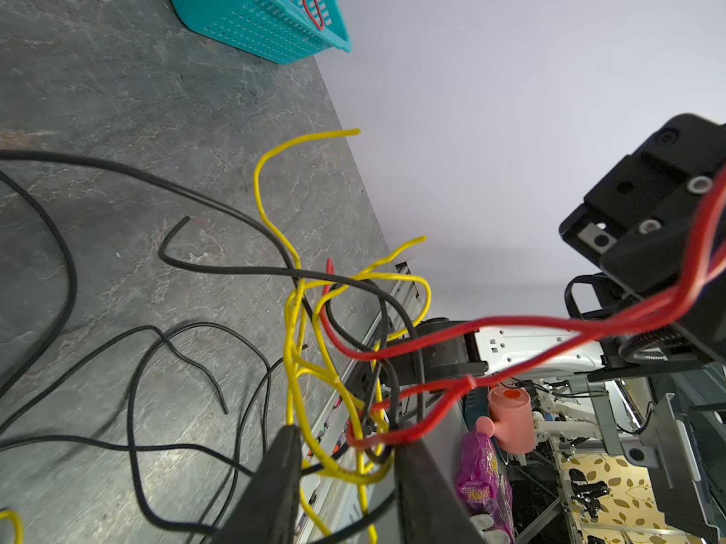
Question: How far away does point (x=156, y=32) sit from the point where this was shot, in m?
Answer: 0.274 m

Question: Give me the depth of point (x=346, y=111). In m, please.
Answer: 0.647 m

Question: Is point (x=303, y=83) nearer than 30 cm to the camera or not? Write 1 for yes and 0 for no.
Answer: 0

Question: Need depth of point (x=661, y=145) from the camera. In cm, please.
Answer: 15.2 cm

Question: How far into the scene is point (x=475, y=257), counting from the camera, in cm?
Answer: 70.0 cm

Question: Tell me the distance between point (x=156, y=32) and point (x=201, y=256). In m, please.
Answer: 0.207 m

